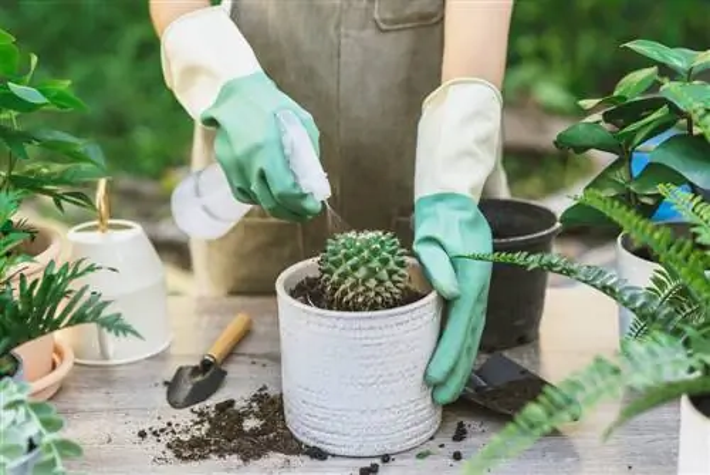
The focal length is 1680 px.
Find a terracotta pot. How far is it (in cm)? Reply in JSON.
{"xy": [31, 272], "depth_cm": 148.7}
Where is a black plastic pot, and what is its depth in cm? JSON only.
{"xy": [516, 279], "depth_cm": 157.3}
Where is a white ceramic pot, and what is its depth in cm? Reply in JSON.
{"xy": [358, 371], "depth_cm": 138.9}
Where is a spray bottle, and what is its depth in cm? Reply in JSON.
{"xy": [217, 199], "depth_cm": 163.4}
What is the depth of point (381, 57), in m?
1.703
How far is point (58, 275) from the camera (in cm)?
135.8
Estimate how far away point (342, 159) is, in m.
1.734
